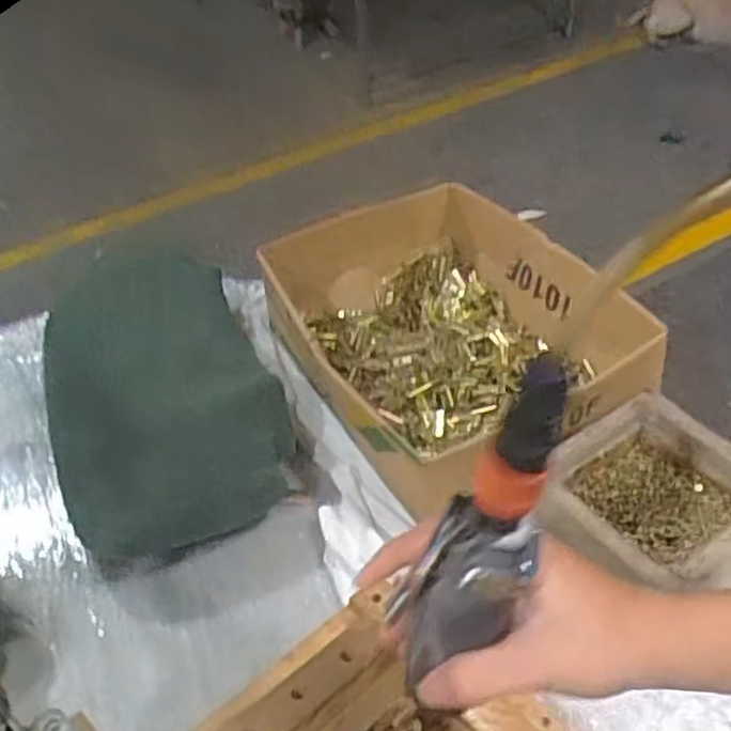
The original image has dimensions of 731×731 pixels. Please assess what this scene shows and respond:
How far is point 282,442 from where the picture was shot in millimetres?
741

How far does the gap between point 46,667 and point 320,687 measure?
0.320 m

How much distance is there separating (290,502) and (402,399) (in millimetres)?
169

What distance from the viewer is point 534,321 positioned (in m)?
0.894

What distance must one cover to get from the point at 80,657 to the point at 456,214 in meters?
0.656

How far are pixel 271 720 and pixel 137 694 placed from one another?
226 millimetres

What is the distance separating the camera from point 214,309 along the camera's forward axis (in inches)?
35.61

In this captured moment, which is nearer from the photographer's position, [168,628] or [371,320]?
[168,628]

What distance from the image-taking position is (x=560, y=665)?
0.373 m

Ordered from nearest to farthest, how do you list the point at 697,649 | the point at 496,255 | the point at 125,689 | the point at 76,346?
the point at 697,649 < the point at 125,689 < the point at 76,346 < the point at 496,255

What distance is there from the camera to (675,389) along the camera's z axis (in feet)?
6.224

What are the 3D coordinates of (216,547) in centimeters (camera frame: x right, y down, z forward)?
(-14.0, 17.1, 73.0)

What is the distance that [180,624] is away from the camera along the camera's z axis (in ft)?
2.231

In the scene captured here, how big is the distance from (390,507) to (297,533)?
92 mm

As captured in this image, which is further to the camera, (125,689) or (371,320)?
(371,320)

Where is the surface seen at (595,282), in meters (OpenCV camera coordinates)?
(0.247, -0.089, 0.834)

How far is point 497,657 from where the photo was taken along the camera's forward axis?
375mm

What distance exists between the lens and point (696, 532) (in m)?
0.672

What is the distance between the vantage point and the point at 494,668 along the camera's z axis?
0.375 metres

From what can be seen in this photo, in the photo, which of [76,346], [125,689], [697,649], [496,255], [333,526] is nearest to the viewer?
[697,649]

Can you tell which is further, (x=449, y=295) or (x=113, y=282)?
(x=449, y=295)

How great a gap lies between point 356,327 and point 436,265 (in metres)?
0.146

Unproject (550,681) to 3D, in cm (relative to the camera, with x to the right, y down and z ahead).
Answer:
(8.9, 15.2, 37.3)
